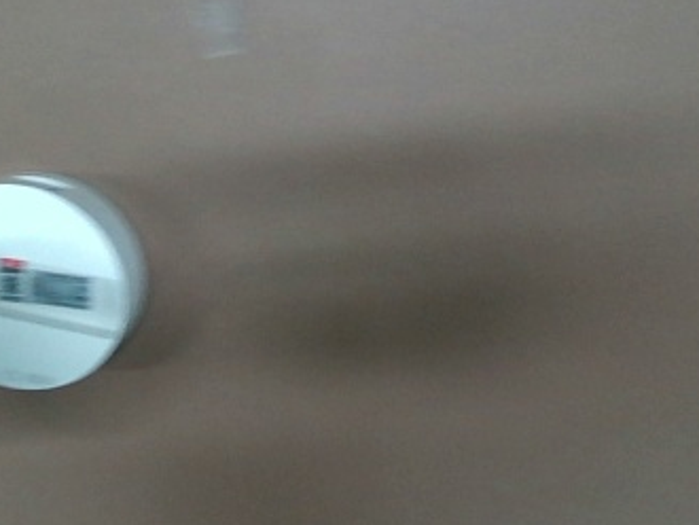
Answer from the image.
Operator: Give the depth of the spot at pixel (418, 227) relative to the camera. Measure in cm. Leave out the unit.
Robot: 45.8
Operator: Give the depth of the spot at pixel (219, 360) relative to the camera. Measure in cm. Leave out the unit.
Robot: 48.5
Operator: Give the depth of the spot at pixel (104, 98) relative to the camera. Measure in cm. Leave out the unit.
Robot: 44.5
Operator: Give the depth of the spot at pixel (51, 66) relative to the camera. Measure in cm. Leave out the unit.
Robot: 44.2
